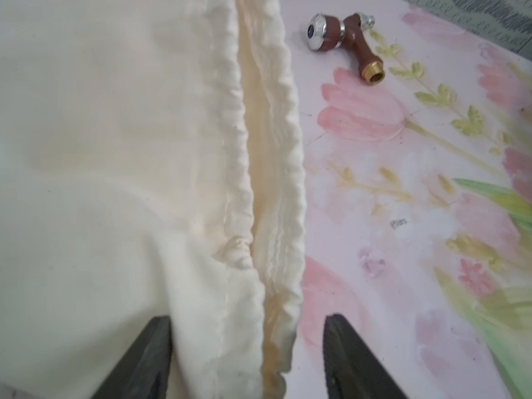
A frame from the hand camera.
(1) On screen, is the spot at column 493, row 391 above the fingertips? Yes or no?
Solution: No.
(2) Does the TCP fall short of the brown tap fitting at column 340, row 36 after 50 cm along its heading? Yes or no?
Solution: No.
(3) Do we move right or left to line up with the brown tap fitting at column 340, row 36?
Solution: right
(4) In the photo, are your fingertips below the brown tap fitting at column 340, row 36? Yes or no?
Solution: Yes.
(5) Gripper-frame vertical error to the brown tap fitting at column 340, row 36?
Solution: 4.1 cm up.
